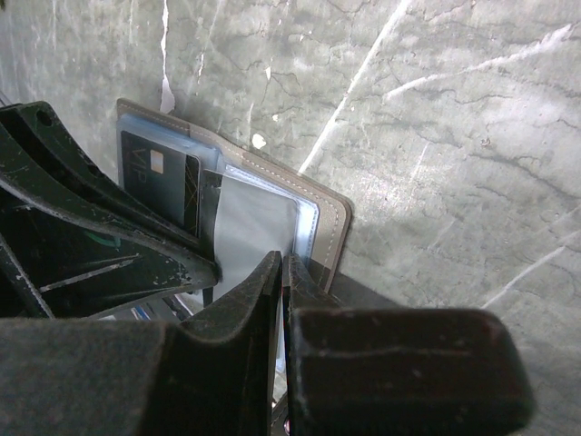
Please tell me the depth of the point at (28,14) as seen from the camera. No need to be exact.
Roughly 35 centimeters

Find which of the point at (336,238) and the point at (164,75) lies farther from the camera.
The point at (164,75)

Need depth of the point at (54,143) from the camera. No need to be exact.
Roughly 17 centimeters

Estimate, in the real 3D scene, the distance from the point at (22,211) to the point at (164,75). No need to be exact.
Roughly 10 centimeters

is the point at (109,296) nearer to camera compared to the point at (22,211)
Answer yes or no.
No

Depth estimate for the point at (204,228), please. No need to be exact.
Roughly 18 centimeters

